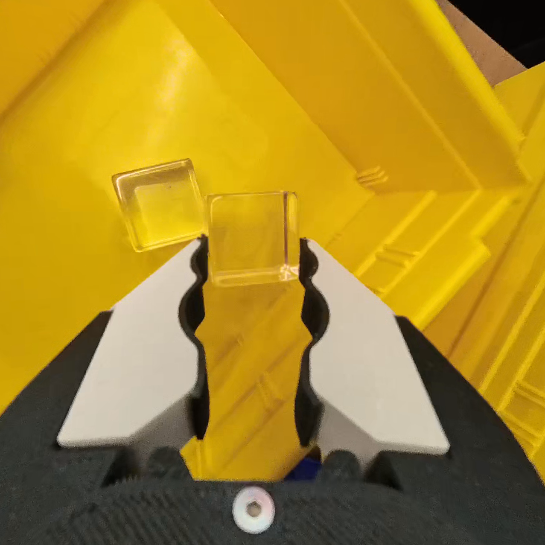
Seen from the camera, the surface at <526, 533> lies at a depth of 53 mm.
Relative to the camera, the surface at <115, 146> sits at a depth of 184 mm.
Comparing how far the surface at <509, 402> and the surface at <135, 335> are from the camera, the farther is the surface at <509, 402>.
The distance from the camera to the surface at <109, 474> comes out to 57 mm.
